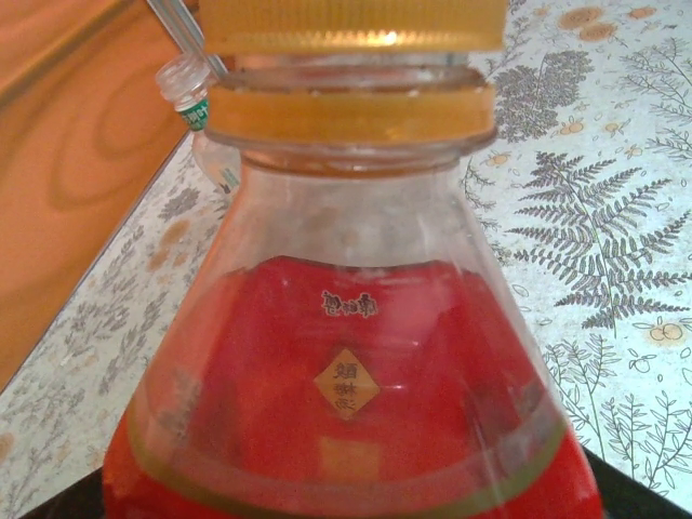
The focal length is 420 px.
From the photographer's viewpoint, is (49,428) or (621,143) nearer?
(621,143)

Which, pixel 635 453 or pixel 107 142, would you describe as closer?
pixel 635 453

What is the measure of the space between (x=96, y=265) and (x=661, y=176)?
0.575 metres

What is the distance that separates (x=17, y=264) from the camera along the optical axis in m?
0.494

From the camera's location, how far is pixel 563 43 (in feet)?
1.317

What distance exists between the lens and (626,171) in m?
0.279

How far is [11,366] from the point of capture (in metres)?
0.478

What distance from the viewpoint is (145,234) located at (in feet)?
1.699

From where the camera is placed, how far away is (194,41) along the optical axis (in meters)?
0.722

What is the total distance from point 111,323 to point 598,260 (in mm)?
430

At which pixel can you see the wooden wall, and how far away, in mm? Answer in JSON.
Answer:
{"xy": [76, 163], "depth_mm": 563}

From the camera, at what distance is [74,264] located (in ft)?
1.807

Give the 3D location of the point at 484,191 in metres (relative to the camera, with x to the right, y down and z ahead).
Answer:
(0.106, -0.051, 0.322)

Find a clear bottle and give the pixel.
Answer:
(195,103)

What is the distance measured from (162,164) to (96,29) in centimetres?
20.3

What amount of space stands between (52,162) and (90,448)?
38.7 centimetres

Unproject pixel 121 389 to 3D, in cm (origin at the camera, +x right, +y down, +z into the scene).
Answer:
(-19.0, 11.1, 35.4)

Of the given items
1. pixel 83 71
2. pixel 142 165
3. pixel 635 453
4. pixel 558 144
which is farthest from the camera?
pixel 142 165

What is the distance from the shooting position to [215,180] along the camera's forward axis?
0.361 m
